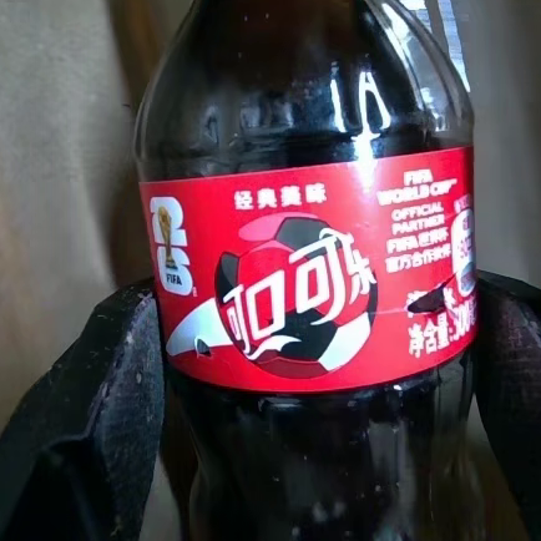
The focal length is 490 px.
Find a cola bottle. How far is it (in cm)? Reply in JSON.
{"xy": [303, 124], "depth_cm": 6.9}
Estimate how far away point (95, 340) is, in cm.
7.3
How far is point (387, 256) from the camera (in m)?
0.070
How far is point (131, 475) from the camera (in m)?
0.069
